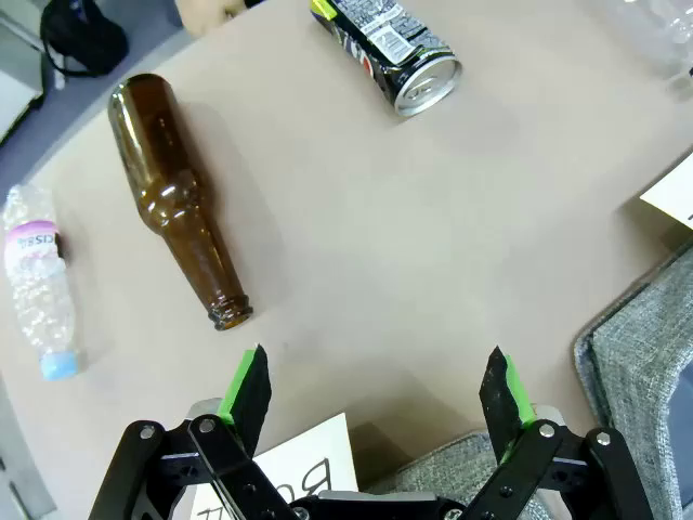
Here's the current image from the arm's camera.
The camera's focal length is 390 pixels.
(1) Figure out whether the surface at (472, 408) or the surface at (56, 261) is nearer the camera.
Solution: The surface at (472, 408)
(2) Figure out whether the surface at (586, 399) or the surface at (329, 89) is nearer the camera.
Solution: The surface at (586, 399)
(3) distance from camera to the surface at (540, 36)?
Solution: 237 mm
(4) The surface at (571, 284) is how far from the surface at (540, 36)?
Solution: 187 mm
